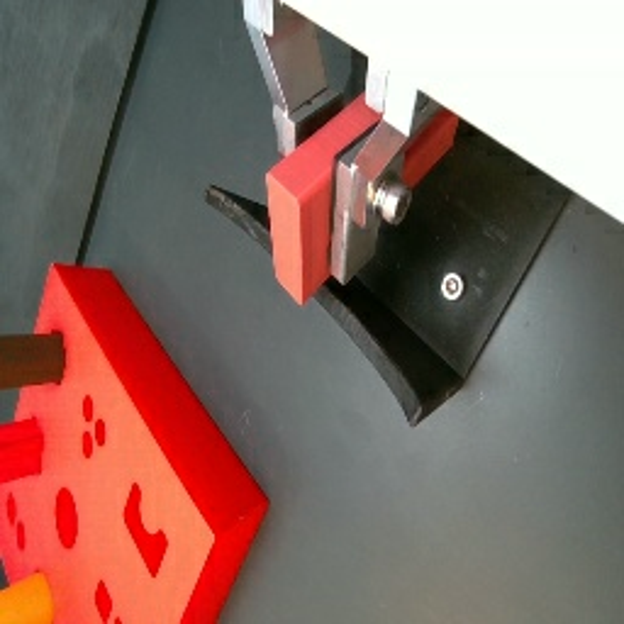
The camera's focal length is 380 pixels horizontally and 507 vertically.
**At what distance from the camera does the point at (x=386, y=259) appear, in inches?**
The distance between the lens and the point at (x=386, y=259) is 7.9 in.

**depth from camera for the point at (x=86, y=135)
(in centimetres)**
The range from the camera to the point at (x=86, y=135) is 33.8 cm.

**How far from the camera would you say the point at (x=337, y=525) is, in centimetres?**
The point at (x=337, y=525) appears at a camera distance of 22.3 cm.

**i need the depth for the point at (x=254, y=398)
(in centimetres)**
The estimated depth of the point at (x=254, y=398) from the camera is 25.8 cm.

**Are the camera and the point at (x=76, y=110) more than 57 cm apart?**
no

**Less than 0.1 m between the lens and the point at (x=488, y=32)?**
yes

